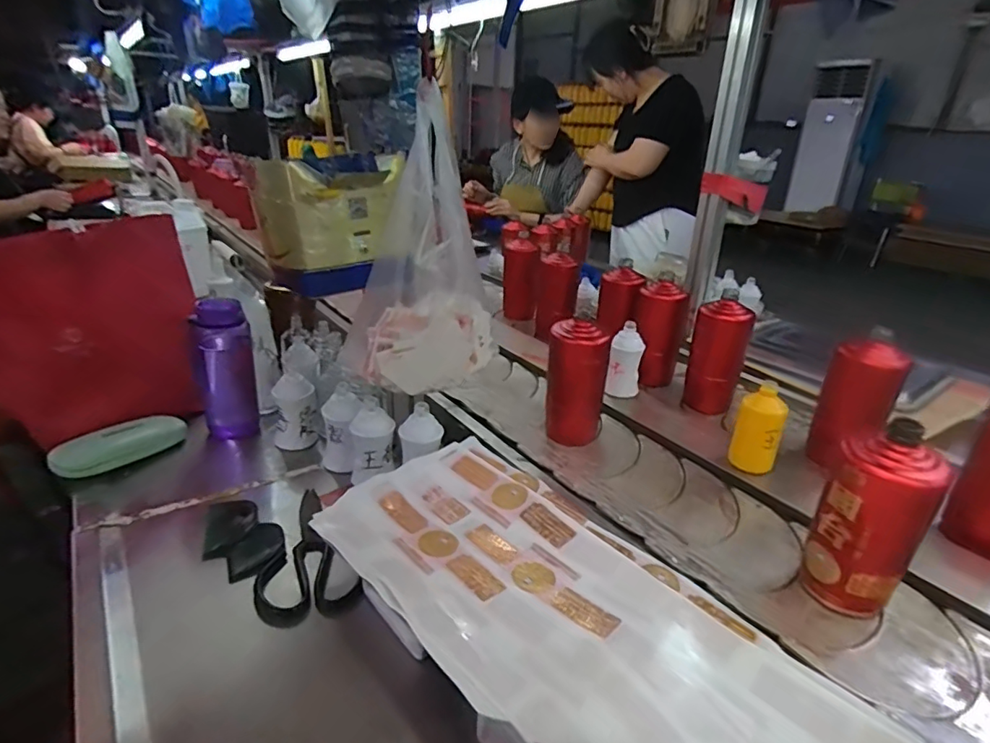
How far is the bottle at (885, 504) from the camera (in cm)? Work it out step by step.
Endpoints: (918, 421), (825, 606)
Actual span ≈ 19.3 cm
Span in the image = √((918 − 825)² + (606 − 421)²) = 207 px
Focal length ≈ 530 px
Depth = focal length × actual span / span in the image = 530 × 19.3 / 207 = 49.4 cm
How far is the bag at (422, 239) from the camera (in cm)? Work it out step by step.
Endpoints: (436, 82), (354, 375)
Actual span ≈ 35.0 cm
Span in the image = √((436 − 354)² + (375 − 82)²) = 304 px
Depth = focal length × actual span / span in the image = 530 × 35.0 / 304 = 61.0 cm
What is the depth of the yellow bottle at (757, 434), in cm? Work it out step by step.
Endpoints: (770, 382), (745, 473)
Actual span ≈ 12.3 cm
Span in the image = √((770 − 745)² + (473 − 382)²) = 94 px
Depth = focal length × actual span / span in the image = 530 × 12.3 / 94 = 69.4 cm
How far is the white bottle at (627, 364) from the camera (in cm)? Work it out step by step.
Endpoints: (632, 320), (619, 398)
Actual span ≈ 13.0 cm
Span in the image = √((632 − 619)² + (398 − 320)²) = 79 px
Depth = focal length × actual span / span in the image = 530 × 13.0 / 79 = 87.2 cm
